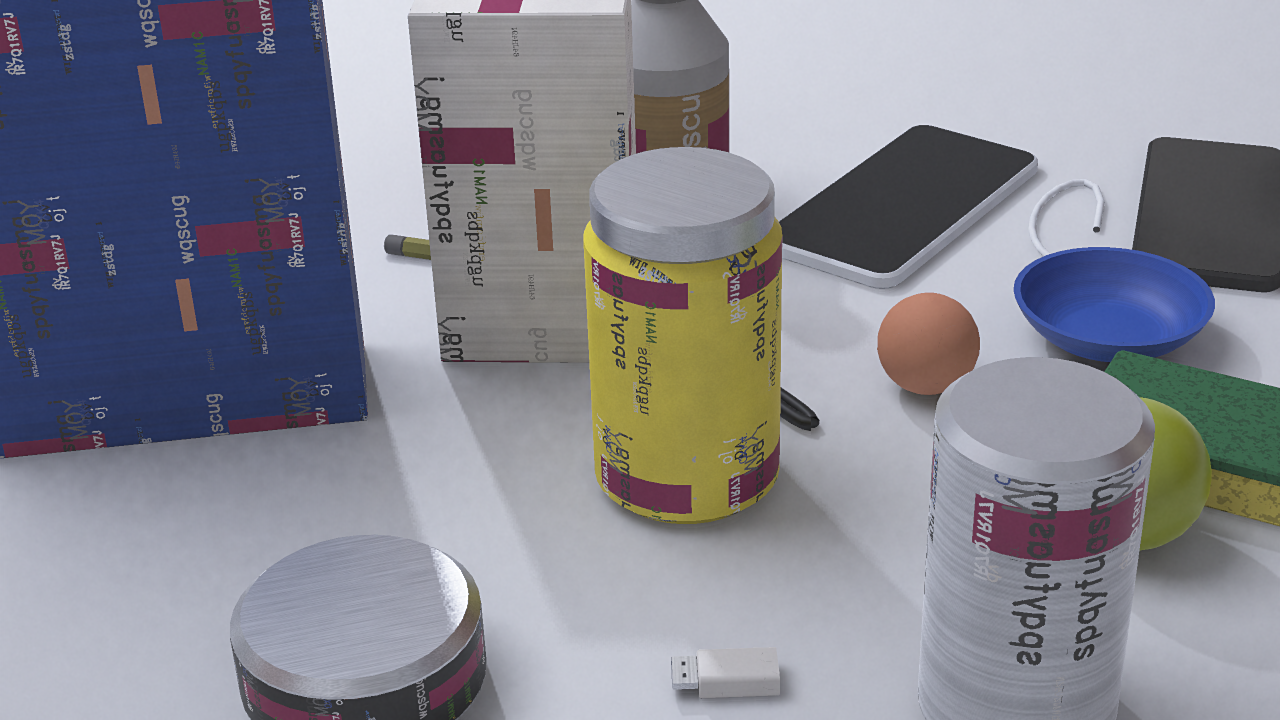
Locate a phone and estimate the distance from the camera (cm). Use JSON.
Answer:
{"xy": [903, 205], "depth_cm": 95.3}

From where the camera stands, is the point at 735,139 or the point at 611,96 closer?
the point at 611,96

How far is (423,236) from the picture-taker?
0.96 meters

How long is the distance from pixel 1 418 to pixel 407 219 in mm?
248

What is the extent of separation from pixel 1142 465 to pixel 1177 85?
0.55 metres

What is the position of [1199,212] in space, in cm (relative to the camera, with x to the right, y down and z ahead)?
(26.9, -7.1, 93.8)

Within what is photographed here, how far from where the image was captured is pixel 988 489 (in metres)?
0.58

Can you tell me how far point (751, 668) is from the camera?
26.25 inches

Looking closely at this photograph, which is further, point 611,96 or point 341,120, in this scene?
point 341,120

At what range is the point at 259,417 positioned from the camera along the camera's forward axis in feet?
2.66

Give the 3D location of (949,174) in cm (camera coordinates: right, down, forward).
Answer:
(15.5, -9.3, 98.0)

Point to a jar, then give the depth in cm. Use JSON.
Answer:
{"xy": [684, 333], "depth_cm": 70.0}

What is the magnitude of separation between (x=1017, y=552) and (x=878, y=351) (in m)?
0.24

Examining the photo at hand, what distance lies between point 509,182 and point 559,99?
0.144ft

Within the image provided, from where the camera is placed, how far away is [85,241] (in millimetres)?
758

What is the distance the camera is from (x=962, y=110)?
106.2 centimetres

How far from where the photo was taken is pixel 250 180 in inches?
29.70

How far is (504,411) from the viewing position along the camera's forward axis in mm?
823
